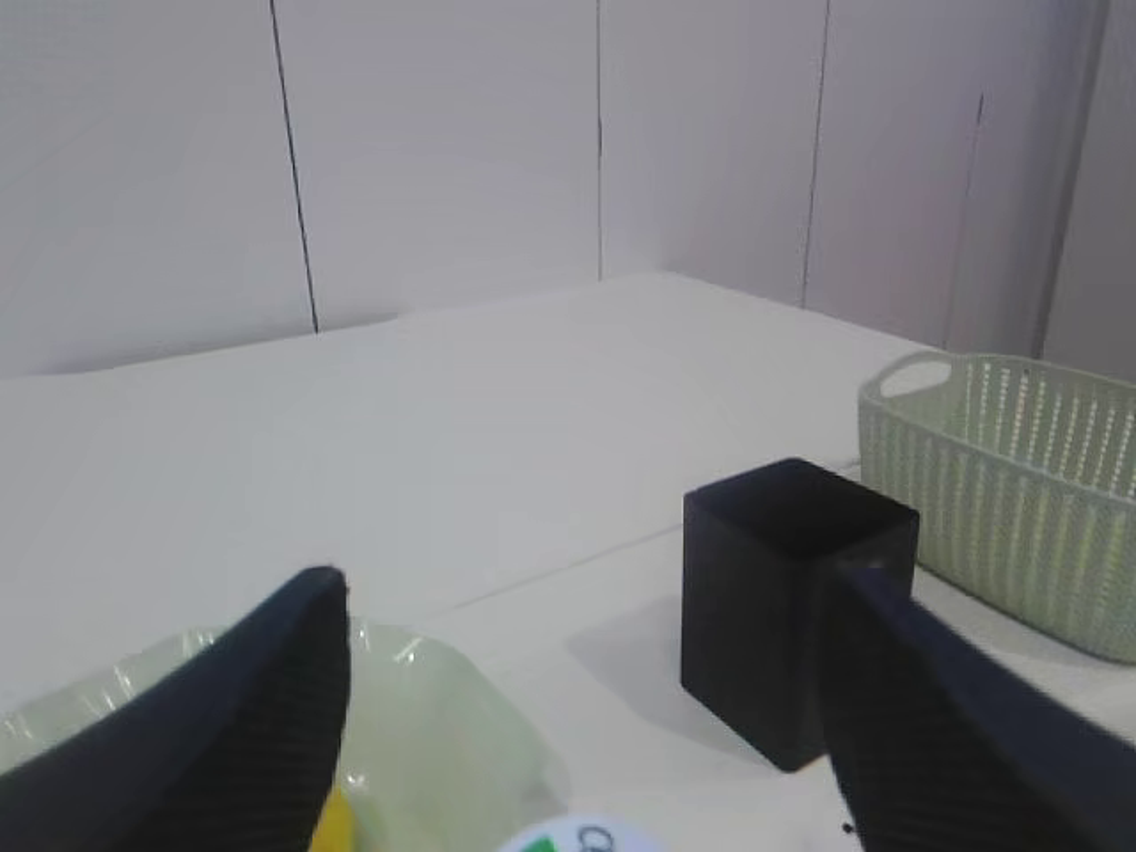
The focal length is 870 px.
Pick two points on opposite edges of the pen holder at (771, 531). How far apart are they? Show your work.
True size ≈ 12.4 cm
Edge pixels: (708, 709), (834, 475)
Size in the image = √((834 − 708)² + (709 − 475)²) = 266 px
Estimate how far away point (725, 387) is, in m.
0.811
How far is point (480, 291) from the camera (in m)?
1.113
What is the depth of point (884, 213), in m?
1.479
